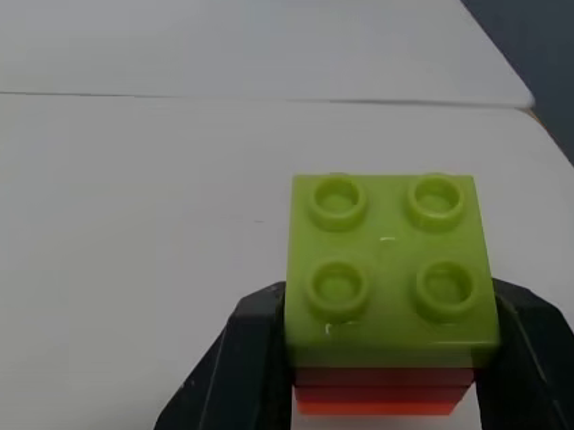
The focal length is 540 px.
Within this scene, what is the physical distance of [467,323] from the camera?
0.243ft

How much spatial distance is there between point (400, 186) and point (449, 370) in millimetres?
30

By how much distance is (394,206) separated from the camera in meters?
0.08

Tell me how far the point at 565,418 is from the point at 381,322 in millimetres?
26

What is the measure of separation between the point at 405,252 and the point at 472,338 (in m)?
0.02

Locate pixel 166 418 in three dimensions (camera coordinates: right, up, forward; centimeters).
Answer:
(-1.4, -2.5, 6.4)

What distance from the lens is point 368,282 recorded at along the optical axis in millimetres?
75

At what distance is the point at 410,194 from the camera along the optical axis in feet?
0.27

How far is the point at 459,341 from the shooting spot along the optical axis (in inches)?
2.87

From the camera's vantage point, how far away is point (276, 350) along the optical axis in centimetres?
7.1

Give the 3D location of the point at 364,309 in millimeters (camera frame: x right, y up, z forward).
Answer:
(11, -14, 76)

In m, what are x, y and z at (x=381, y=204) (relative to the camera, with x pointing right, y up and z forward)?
(0.015, 0.002, 0.084)

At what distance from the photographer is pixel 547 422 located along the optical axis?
6.0 centimetres

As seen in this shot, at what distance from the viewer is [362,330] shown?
0.07 meters

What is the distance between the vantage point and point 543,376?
0.202 feet
